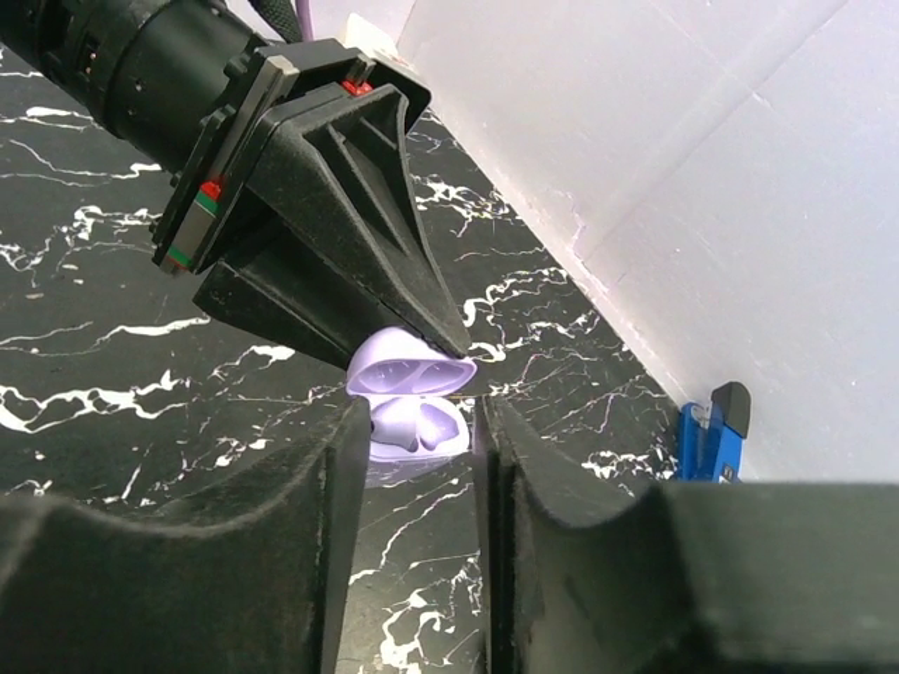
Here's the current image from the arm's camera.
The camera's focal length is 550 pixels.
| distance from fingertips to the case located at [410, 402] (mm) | 15 |
